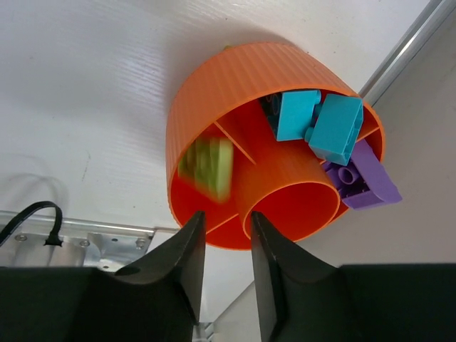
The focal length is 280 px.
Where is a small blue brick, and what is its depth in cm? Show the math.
Location: (331, 139)
Edges: (323, 158), (345, 96)
Size in the image = √((345 − 323)² + (158 − 96)²) = 66 px
Physical size ≈ 3.6 cm
Distance = focal length × physical size ÷ size in the image = 280 × 3.6 ÷ 66 = 15.3 cm
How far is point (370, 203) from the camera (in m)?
0.19
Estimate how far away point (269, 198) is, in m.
0.21
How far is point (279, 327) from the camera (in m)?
0.06
